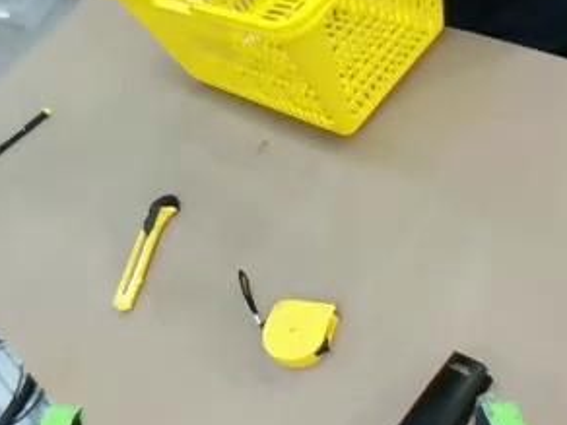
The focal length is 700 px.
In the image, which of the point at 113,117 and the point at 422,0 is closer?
the point at 422,0

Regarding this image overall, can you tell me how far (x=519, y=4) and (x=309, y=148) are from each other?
380 mm

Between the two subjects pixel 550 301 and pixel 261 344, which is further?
pixel 261 344

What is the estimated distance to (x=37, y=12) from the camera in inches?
130.02

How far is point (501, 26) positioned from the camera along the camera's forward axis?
91.5 centimetres

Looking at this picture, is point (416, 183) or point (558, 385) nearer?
point (558, 385)

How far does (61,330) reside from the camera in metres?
0.734

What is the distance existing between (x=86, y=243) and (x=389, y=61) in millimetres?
401

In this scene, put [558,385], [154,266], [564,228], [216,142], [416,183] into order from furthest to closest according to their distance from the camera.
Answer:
[216,142] → [154,266] → [416,183] → [564,228] → [558,385]

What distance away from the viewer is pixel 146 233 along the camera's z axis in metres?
0.754

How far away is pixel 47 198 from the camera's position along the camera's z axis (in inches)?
34.67

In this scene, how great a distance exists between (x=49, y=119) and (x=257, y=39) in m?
0.476

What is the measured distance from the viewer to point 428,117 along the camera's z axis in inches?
28.15

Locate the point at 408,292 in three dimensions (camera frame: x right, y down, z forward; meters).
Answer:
(0.109, 0.070, 0.606)

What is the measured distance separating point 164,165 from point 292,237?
22.0 cm

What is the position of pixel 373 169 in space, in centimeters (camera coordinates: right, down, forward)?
(9.1, -4.3, 70.2)

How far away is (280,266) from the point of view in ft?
2.207

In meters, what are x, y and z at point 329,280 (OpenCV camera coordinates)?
(0.042, 0.063, 0.644)

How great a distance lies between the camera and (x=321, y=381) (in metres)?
0.586

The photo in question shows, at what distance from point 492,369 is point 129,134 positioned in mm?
560

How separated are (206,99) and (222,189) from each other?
6.25 inches

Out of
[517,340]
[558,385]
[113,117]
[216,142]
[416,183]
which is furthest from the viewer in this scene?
[113,117]

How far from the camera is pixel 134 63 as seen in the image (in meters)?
0.992
